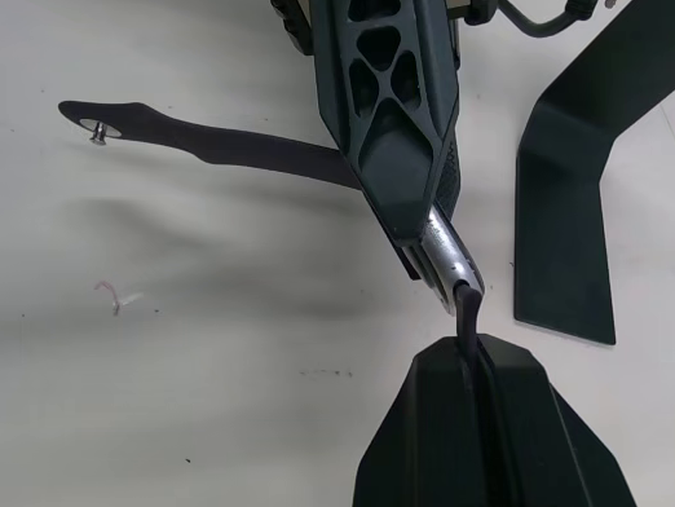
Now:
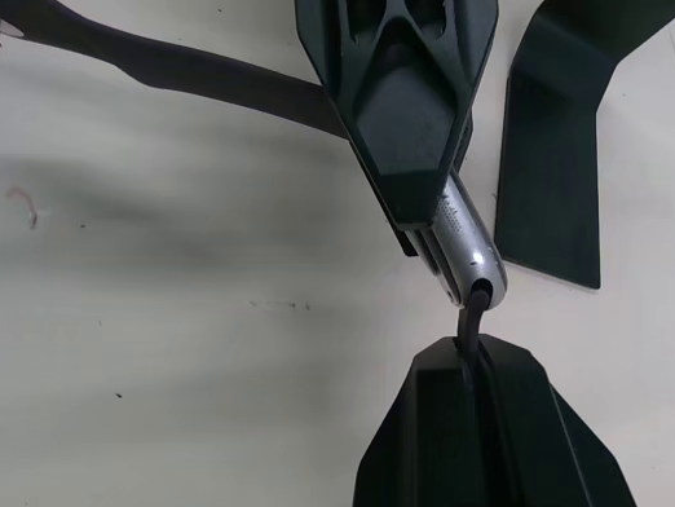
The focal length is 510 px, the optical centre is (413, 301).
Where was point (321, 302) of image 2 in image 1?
[361, 368]
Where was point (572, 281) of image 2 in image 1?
[588, 338]
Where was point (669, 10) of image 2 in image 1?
[655, 93]
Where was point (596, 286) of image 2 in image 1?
[612, 342]
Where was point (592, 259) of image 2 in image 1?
[606, 316]
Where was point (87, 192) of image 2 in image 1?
[160, 280]
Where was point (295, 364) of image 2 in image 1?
[340, 425]
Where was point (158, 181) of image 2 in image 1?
[218, 268]
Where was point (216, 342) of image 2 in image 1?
[270, 407]
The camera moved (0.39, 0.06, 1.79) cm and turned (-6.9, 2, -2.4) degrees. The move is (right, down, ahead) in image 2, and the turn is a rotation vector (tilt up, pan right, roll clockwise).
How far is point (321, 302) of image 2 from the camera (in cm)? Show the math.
Match in image 1: (361, 368)
Lens distortion: small
With the camera's turn undone = (361, 368) rotated by (6.9, -2, 2.4) degrees = (342, 304)
Parallax in x = 342 - 321 = 21 px
Pixels from centre = 342 - 413 = -71 px
Depth = (focal length · move right - pixels from centre · move ahead) / parallax = (510 · 0.39 - (-71) · 1.79) / 21 = (198.9 - (-127.09)) / 21 = 325.99 / 21 = 15.5 cm
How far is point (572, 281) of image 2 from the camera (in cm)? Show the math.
Match in image 1: (588, 338)
Lens distortion: small
With the camera's turn undone = (588, 338) rotated by (6.9, -2, 2.4) degrees = (568, 283)
Parallax in x = 568 - 572 = -4 px, too small to triangulate
Depth ≈ 20.8 cm
